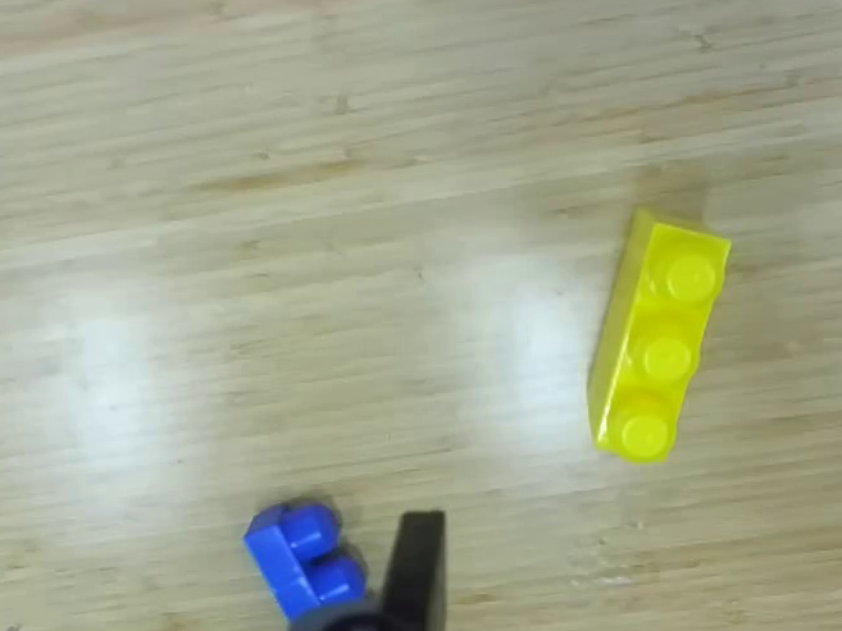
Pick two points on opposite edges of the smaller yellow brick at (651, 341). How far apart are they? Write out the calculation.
Actual size ≈ 9.2 cm
Endpoints: (619, 454), (684, 227)
Apparent size = √((684 - 619)² + (454 - 227)²) = 236 px
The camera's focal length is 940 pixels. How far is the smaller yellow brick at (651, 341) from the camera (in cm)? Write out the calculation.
Distance from the camera = focal length · actual size / apparent size = 940 · 9.2 / 236 = 36.6 cm
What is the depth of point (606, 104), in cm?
42.1
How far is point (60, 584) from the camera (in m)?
0.511
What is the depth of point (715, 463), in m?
0.474
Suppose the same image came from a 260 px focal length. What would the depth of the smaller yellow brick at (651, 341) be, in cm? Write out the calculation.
Distance from the camera = focal length · actual size / apparent size = 260 · 9.2 / 236 = 10.1 cm
